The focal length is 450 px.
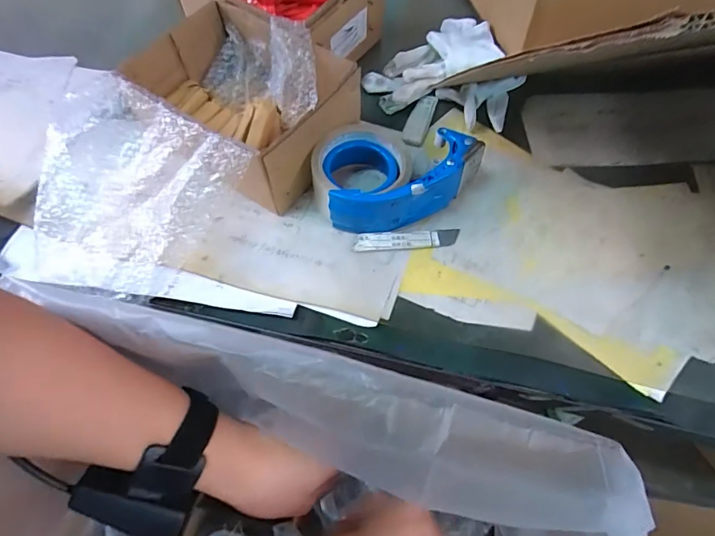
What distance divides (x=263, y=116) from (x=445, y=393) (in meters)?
0.32

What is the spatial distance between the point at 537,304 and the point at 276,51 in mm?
348

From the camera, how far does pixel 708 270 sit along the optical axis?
16.64 inches

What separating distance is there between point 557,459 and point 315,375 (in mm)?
126

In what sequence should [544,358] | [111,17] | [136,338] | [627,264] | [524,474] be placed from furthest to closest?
1. [111,17]
2. [627,264]
3. [544,358]
4. [136,338]
5. [524,474]

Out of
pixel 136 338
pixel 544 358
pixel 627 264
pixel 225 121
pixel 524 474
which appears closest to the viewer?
pixel 524 474

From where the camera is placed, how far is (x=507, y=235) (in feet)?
1.45

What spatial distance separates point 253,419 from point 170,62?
1.317 feet

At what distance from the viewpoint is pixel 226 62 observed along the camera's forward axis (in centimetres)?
49.3

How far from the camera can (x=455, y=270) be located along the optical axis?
0.43 m

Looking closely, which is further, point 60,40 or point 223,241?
point 60,40

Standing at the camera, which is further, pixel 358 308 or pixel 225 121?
pixel 225 121

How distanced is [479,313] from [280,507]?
227mm

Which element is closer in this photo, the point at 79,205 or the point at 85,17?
the point at 79,205

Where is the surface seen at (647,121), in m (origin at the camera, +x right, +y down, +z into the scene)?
(0.322, -0.164, 0.502)

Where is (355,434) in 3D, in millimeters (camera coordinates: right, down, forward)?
(-1, 95, 256)

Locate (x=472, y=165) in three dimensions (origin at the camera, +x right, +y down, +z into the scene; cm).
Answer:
(10.9, -9.8, 43.0)

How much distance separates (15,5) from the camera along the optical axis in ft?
2.26

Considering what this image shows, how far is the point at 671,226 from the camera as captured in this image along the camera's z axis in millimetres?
443

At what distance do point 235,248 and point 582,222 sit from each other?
0.34m

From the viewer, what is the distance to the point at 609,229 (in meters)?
0.44

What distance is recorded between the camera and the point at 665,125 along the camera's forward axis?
0.50 meters

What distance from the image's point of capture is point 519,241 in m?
0.44
